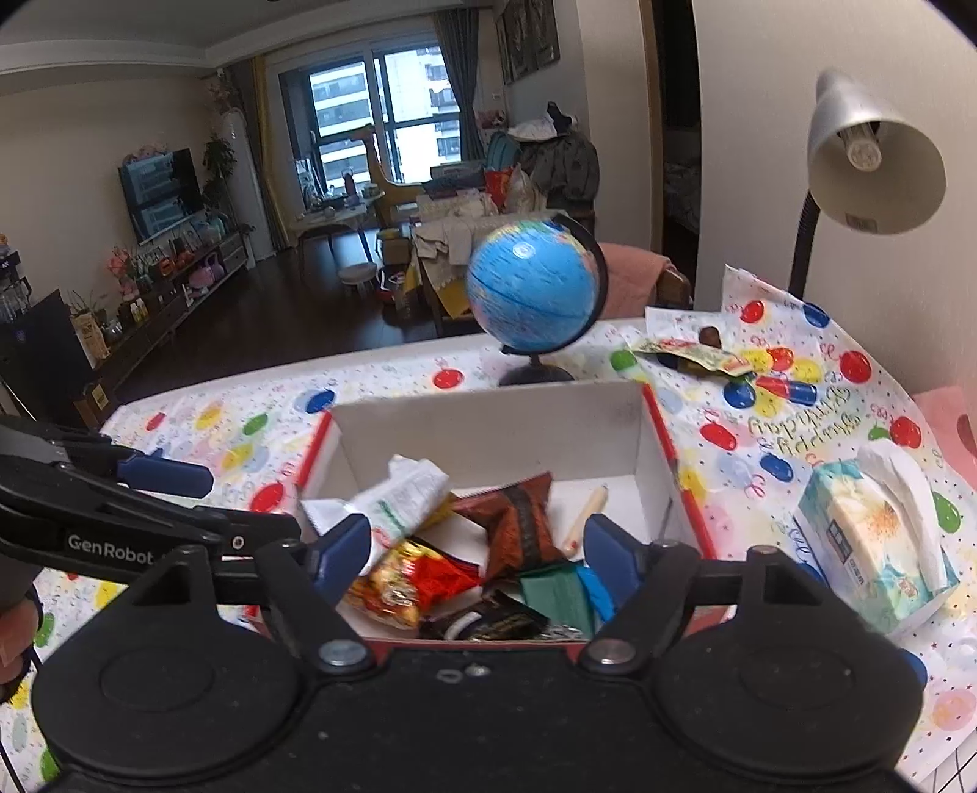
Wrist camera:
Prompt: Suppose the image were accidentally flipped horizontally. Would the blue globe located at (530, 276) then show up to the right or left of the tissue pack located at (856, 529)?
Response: right

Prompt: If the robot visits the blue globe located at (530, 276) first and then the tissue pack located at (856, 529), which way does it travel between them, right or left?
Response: right

